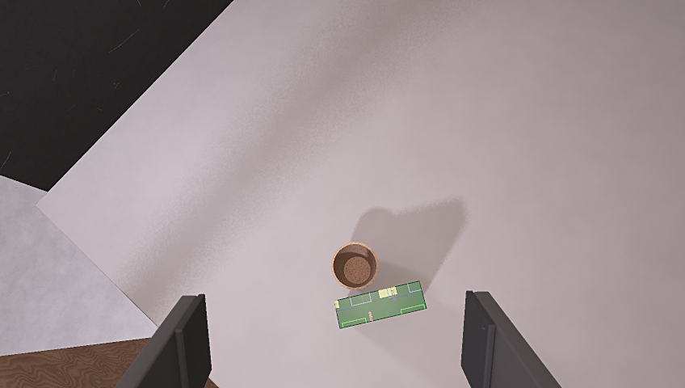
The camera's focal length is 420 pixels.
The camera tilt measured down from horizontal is 74°.
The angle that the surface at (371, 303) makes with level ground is 0°.
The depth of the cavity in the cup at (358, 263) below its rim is 6 centimeters.
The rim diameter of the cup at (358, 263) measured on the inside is 5 centimeters.
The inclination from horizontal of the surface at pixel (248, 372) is 0°.
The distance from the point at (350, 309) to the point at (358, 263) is 13 centimeters.
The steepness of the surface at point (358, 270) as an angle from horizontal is 0°.
